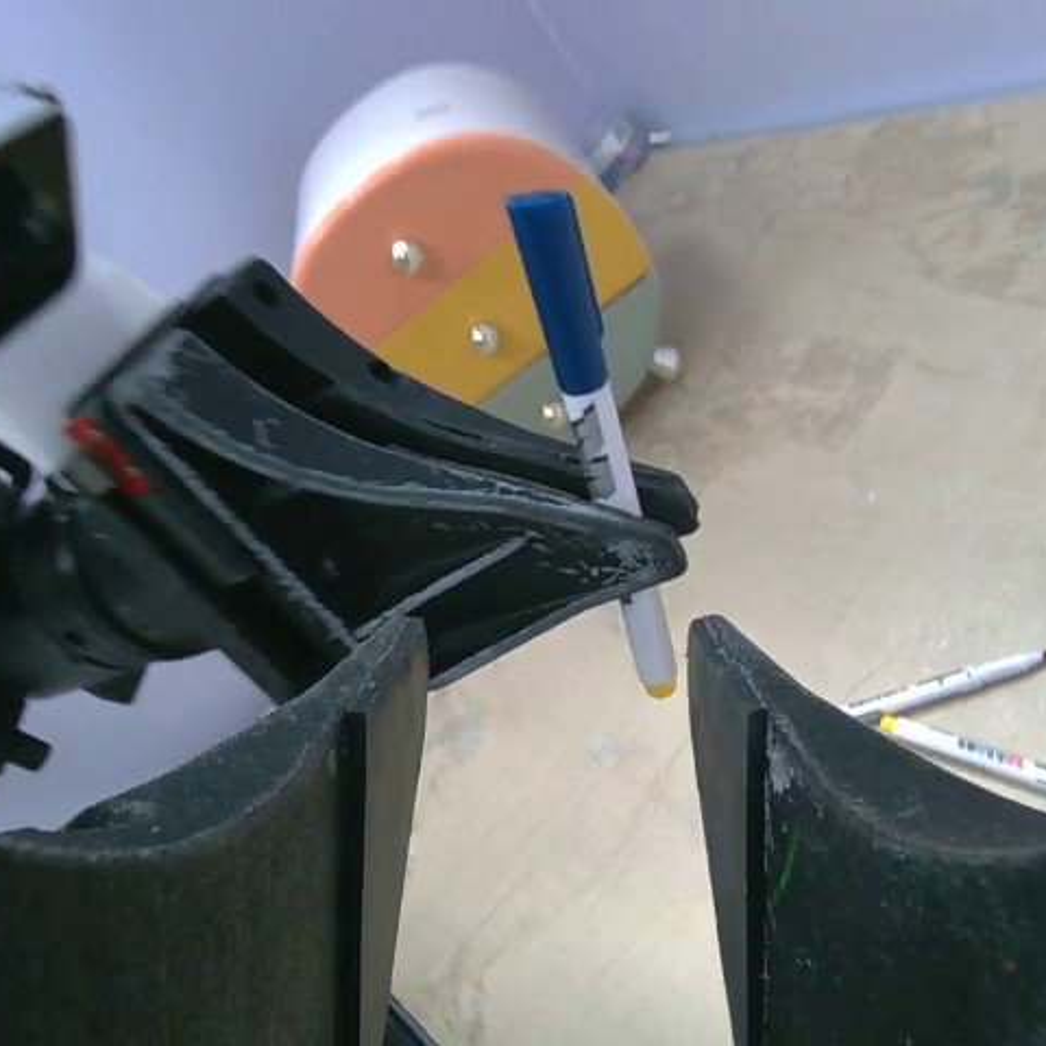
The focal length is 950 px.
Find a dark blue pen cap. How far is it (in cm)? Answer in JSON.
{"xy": [545, 227], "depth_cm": 17.3}
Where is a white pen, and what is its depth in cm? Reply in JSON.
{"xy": [1014, 768], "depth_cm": 39.8}
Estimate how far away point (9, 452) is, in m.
0.243
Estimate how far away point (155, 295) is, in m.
0.222
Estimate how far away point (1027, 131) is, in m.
0.612
